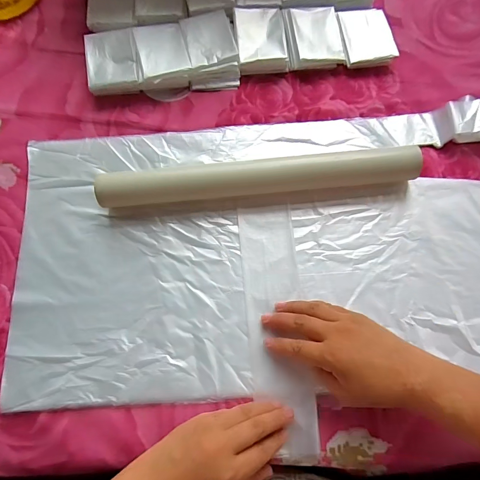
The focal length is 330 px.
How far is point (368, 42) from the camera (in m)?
0.43
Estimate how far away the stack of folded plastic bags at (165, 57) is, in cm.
43.8
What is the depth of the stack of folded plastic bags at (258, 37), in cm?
44.3
